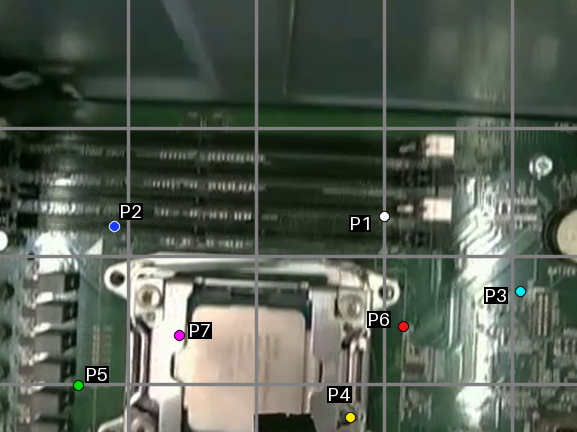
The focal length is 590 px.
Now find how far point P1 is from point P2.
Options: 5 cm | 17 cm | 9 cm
9 cm
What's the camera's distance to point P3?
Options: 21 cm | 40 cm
21 cm
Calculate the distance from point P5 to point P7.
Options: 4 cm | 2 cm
4 cm
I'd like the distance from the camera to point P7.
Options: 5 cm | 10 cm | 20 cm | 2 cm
20 cm
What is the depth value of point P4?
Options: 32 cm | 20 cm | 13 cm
20 cm
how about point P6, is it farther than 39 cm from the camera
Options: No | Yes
No
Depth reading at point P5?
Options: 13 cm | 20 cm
20 cm
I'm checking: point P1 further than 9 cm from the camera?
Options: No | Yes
Yes
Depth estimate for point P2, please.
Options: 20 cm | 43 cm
20 cm
